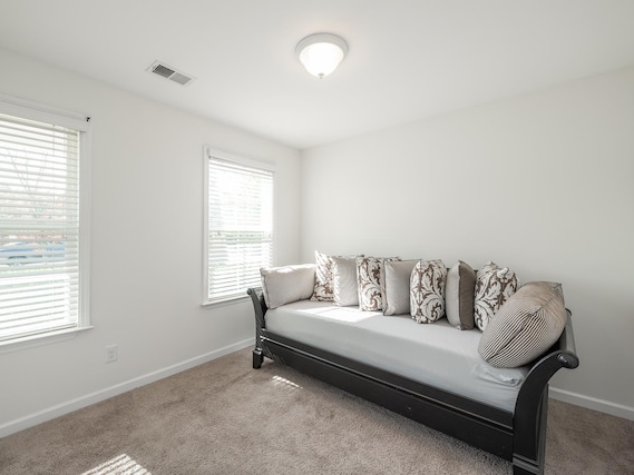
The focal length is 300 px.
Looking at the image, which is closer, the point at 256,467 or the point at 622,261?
the point at 256,467

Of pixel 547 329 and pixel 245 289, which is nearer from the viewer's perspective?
pixel 547 329

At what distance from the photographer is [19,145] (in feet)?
6.27

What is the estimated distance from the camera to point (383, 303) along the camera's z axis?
263 cm

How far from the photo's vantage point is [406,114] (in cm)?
296

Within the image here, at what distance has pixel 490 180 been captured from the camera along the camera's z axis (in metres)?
2.71

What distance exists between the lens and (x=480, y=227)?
2.76 meters

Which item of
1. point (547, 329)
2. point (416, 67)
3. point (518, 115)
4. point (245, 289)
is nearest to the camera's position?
point (547, 329)

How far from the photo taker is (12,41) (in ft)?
5.82

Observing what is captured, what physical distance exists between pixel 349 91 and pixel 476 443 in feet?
8.29

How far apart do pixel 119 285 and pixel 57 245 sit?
52cm

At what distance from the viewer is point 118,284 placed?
237 centimetres

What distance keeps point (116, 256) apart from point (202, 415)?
1.39 metres

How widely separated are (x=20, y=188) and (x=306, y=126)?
244 centimetres

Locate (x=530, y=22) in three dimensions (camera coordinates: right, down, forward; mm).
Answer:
(1169, -1179, 1709)

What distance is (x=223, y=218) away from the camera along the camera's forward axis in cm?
320

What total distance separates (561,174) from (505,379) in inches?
67.8

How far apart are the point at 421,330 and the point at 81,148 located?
278cm

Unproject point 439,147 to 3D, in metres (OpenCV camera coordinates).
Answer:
(1.18, -0.88, 2.99)

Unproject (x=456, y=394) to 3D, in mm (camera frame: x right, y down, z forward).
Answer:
(793, 899, 1766)

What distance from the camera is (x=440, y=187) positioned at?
9.79 ft

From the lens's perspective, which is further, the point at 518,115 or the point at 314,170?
the point at 314,170

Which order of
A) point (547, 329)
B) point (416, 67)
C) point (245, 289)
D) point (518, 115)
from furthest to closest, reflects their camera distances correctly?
point (245, 289) > point (518, 115) > point (416, 67) > point (547, 329)
